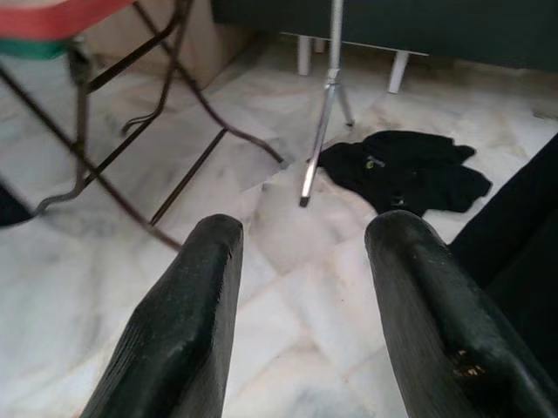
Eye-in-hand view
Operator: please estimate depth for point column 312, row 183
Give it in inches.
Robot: 39.8 inches
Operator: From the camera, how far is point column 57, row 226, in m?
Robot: 0.964 metres
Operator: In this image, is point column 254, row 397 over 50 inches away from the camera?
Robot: no
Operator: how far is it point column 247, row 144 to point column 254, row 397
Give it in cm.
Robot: 78.1 centimetres
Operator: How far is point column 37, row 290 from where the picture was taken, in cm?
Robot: 84.7 centimetres
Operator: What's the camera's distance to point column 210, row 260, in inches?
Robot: 2.8 inches
